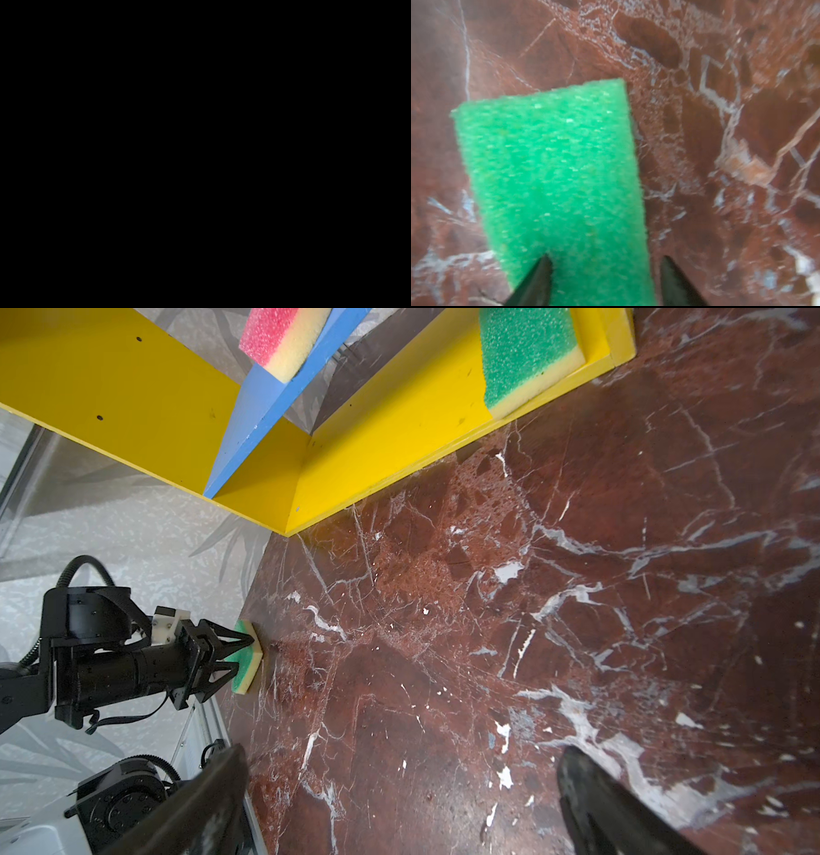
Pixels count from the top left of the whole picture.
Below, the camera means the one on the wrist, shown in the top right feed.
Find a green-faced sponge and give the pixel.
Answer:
[549, 178]

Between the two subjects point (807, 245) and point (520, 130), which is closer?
point (520, 130)

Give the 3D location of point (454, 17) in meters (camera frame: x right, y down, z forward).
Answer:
(-0.076, -0.060, 0.091)

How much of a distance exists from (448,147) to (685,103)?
0.400 ft

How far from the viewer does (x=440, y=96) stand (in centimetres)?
9.2

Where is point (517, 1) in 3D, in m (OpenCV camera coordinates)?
(-0.048, -0.069, 0.095)

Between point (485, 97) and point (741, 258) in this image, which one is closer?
point (485, 97)

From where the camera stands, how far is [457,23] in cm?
9.1

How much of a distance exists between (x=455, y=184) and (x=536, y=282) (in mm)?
62

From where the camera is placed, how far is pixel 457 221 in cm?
9.5

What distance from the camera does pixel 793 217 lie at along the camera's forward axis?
0.12 meters

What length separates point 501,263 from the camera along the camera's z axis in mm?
99

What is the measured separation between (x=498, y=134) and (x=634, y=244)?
88 millimetres

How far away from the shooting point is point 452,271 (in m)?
0.10

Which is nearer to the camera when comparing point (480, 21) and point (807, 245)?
point (480, 21)

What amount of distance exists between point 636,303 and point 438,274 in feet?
0.34

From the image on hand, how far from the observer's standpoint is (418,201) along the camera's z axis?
92 mm

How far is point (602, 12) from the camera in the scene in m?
0.10
